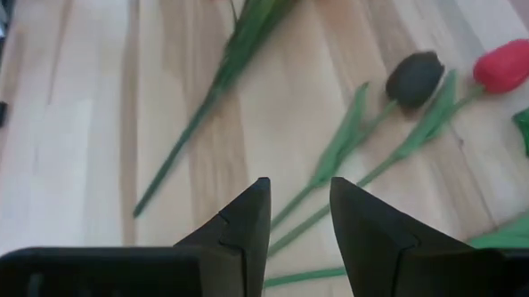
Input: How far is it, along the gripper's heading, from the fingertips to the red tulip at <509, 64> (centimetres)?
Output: 12.3 cm more.
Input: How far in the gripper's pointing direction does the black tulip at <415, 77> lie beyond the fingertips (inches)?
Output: Still 4.8 in.
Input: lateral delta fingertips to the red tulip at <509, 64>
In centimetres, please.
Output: For the red tulip at <509, 64>: 16.6 cm right.
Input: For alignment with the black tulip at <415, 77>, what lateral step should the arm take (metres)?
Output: Maybe 0.096 m right.
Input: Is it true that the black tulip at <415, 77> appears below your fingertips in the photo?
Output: No.
